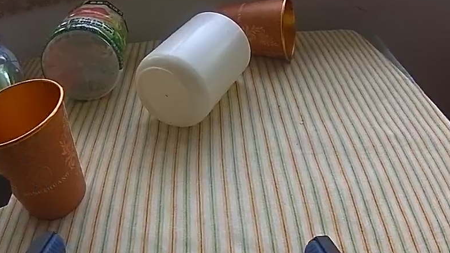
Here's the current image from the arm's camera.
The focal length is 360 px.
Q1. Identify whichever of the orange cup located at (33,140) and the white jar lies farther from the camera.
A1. The white jar.

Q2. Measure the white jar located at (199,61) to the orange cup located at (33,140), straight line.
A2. 147 mm.

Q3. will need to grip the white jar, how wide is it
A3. 69 mm.

